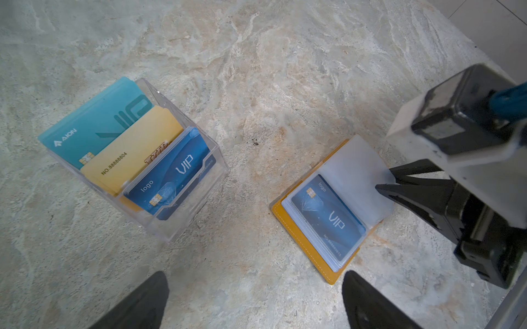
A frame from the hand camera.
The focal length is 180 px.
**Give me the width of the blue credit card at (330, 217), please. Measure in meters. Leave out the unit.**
0.053

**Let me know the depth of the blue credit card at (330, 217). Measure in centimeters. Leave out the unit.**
22.8

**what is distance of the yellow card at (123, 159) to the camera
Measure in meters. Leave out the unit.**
0.168

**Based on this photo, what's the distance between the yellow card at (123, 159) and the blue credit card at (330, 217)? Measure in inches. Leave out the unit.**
9.1

